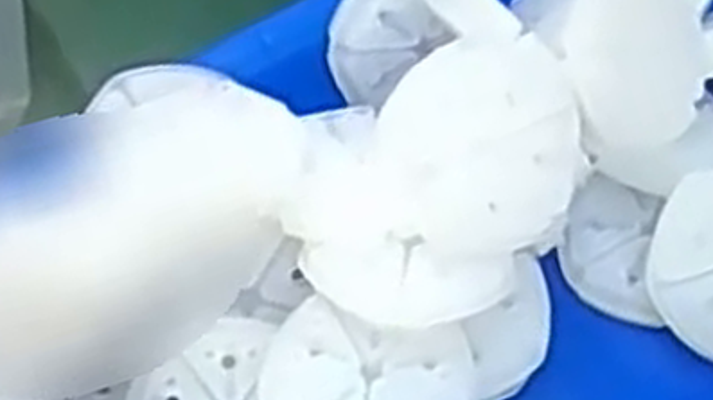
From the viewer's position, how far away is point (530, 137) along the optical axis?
0.26 m

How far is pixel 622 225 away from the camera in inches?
11.57

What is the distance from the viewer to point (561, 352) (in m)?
0.29

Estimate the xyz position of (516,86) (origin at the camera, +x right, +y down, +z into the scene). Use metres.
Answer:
(0.030, -0.021, 0.263)

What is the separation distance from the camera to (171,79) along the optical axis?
277 millimetres

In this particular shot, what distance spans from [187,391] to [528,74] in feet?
0.28

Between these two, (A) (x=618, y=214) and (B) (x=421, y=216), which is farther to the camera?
(A) (x=618, y=214)

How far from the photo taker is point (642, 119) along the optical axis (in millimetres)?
287

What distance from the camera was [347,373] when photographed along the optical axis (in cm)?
25.8

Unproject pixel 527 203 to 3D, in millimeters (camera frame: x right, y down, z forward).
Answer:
(31, 1, 260)

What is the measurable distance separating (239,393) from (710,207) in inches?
3.92

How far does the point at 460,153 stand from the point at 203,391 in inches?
2.59

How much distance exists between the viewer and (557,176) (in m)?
0.26

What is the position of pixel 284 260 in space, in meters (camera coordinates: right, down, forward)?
(-0.014, 0.012, 0.274)

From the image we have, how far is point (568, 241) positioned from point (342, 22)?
65 mm

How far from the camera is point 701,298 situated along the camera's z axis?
277 millimetres

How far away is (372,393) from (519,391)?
0.04 metres

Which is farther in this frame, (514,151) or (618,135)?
(618,135)

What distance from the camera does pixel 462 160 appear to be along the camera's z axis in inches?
10.16

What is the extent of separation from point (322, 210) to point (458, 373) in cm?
3.9

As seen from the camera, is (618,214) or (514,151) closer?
(514,151)
